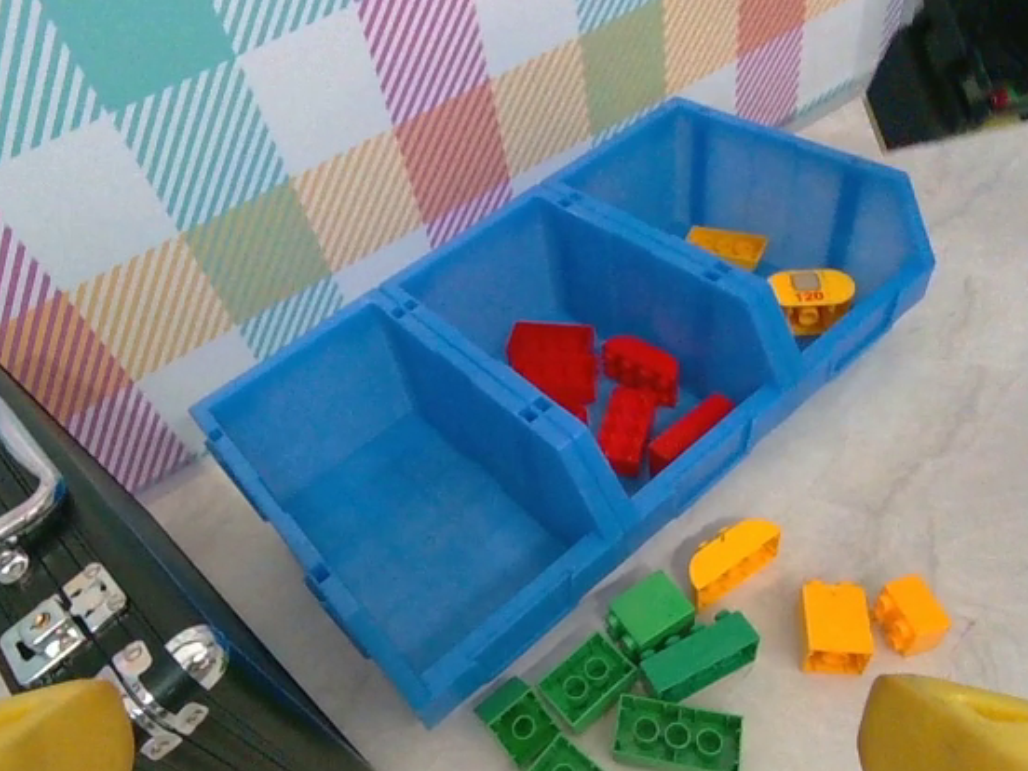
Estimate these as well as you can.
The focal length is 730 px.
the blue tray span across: 9.8 in.
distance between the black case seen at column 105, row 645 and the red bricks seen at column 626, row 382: 15.6 in.
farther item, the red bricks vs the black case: The red bricks.
